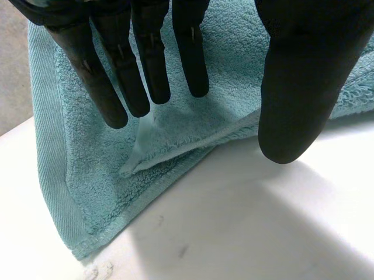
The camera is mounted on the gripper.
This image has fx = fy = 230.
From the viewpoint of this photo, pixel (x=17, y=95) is 542 mm away.
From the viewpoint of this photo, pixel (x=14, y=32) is 499 mm away.
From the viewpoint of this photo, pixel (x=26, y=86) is 545 mm away.
